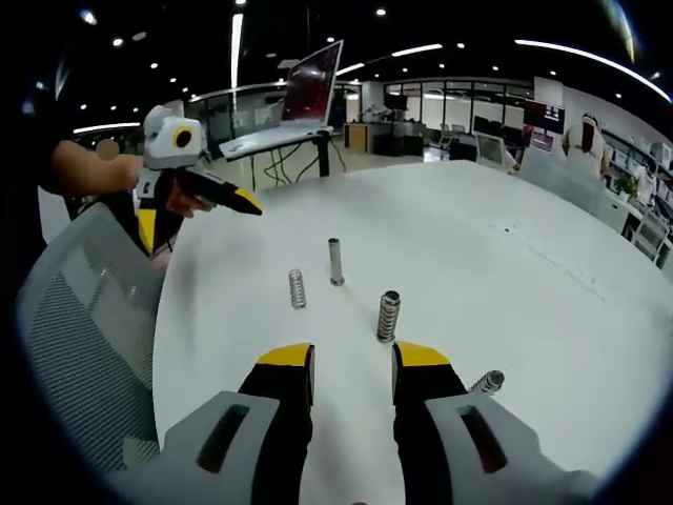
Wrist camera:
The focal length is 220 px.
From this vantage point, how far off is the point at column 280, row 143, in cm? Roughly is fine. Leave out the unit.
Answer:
44
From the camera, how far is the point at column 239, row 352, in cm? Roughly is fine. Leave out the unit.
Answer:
18
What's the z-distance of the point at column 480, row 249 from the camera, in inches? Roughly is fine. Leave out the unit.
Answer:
12
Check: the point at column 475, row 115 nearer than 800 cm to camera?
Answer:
Yes
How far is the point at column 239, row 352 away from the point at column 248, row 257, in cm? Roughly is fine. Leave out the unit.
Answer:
17
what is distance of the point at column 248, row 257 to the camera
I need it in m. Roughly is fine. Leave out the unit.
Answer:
0.31
